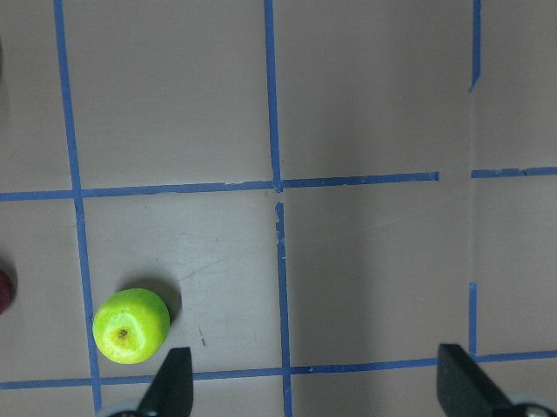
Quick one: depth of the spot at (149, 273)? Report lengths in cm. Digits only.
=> 49.7
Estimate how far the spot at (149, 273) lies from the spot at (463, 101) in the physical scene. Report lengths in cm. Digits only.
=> 43.4
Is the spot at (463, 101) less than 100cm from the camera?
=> yes
